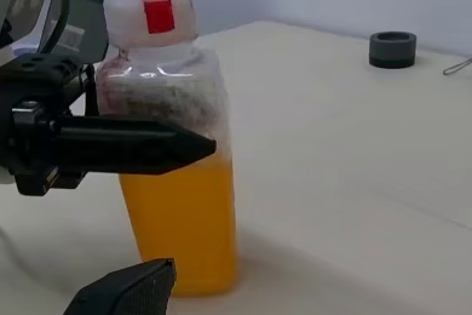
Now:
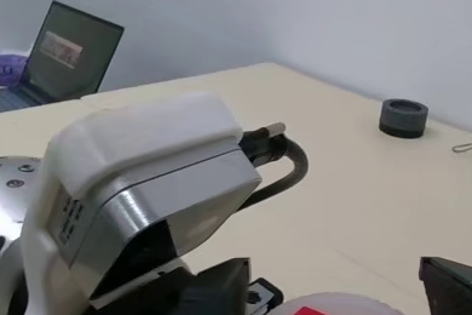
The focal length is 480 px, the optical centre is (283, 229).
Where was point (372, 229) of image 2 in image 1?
[350, 146]
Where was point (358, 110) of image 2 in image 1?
[349, 50]
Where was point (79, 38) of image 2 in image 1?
[82, 22]
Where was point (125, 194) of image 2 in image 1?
moved
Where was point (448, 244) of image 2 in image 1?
[427, 151]
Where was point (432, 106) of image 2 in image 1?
[424, 36]
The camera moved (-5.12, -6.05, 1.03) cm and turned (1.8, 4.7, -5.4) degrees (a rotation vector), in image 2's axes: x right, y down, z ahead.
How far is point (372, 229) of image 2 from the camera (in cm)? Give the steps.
In image 1: (350, 146)
Lens distortion: small
Without the rotation = (350, 146) rotated by (-1.8, -4.7, 5.4) degrees = (317, 167)
Disparity in y = 167 - 229 = -62 px
Pixels from centre = 167 - 229 = -62 px
Depth = (focal length · move down - pixels from centre · move ahead) / disparity = (480 · (-6.05) - (-62) · 1.03) / (-62) = (-2904 - (-63.86)) / (-62) = -2840.14 / (-62) = 45.8 cm
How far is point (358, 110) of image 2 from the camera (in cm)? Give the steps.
In image 1: (349, 50)
Lens distortion: small
Without the rotation = (349, 50) rotated by (-1.8, -4.7, 5.4) degrees = (324, 74)
Disparity in y = 74 - 110 = -36 px
Pixels from centre = 74 - 229 = -155 px
Depth = (focal length · move down - pixels from centre · move ahead) / disparity = (480 · (-6.05) - (-155) · 1.03) / (-36) = (-2904 - (-159.65)) / (-36) = -2744.35 / (-36) = 76.2 cm
